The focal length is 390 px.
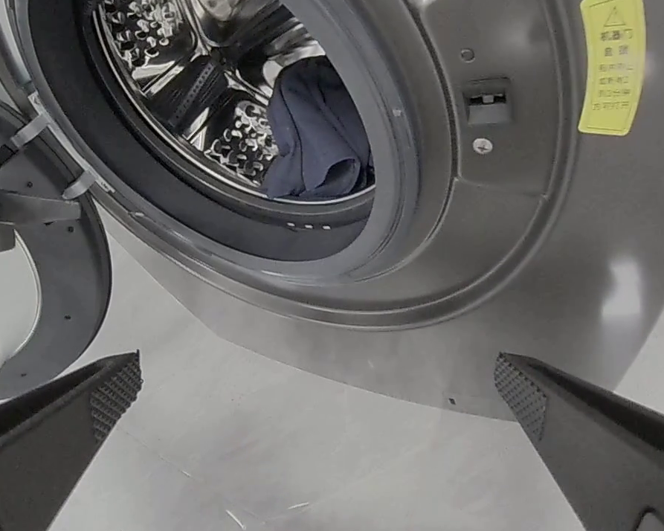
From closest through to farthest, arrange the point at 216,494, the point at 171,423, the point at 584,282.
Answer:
the point at 584,282 < the point at 216,494 < the point at 171,423

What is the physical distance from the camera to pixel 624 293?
188mm

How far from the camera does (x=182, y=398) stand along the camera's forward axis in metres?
0.678

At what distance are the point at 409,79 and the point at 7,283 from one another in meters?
0.453

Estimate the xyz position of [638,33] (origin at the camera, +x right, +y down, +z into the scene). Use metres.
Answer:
(0.095, -0.063, 0.084)

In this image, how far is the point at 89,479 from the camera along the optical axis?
2.040ft

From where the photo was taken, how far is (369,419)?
550 mm

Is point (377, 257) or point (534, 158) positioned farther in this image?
point (377, 257)

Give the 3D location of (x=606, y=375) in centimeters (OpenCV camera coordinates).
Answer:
(21.7, 9.9, 27.8)

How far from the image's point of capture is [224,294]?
460mm

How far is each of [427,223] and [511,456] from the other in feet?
1.306

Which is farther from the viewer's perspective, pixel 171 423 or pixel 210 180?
pixel 171 423

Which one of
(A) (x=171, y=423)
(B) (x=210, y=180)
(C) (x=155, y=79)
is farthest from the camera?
(A) (x=171, y=423)

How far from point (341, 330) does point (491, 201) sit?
241 millimetres

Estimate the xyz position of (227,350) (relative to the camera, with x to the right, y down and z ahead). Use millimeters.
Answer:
(-188, 161, 708)

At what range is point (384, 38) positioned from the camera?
12.7 cm

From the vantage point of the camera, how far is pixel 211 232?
366mm

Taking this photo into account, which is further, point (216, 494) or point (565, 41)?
point (216, 494)

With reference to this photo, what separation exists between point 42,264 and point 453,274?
40.7 centimetres

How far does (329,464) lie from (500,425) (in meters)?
0.232

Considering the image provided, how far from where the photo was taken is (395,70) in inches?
5.34

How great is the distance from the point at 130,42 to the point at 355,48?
17.69 inches

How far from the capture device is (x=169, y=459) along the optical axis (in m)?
0.606
